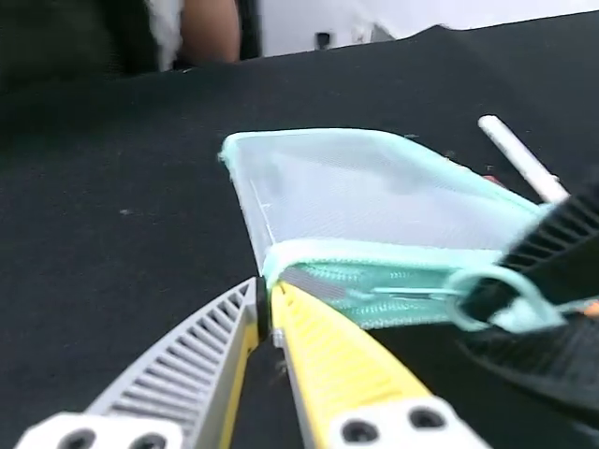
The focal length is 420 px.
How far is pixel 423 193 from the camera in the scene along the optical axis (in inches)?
10.70

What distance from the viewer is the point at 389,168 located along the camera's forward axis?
0.29 meters

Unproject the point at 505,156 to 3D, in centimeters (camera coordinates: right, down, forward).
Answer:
(16.3, -4.7, 32.1)

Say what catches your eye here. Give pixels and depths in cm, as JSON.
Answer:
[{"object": "mint-green pouch", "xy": [374, 187], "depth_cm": 27.5}]

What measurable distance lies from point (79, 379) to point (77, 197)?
0.13 meters

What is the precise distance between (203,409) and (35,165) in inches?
11.95

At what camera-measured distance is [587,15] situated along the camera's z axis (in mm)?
496

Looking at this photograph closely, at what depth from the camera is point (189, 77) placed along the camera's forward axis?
40.1cm

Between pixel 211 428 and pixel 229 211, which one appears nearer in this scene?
pixel 211 428

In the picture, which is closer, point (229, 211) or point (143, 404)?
point (143, 404)

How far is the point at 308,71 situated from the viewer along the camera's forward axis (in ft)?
1.34

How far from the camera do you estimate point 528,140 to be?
1.100 feet

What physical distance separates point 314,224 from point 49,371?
0.511 ft

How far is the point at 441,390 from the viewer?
0.20 meters

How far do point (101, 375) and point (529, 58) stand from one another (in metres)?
0.46

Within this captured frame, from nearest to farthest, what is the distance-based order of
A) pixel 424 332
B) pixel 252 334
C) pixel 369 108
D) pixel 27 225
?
pixel 252 334
pixel 424 332
pixel 27 225
pixel 369 108

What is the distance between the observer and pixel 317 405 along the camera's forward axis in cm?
8.2

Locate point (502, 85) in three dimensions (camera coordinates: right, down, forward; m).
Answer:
(0.194, -0.122, 0.390)
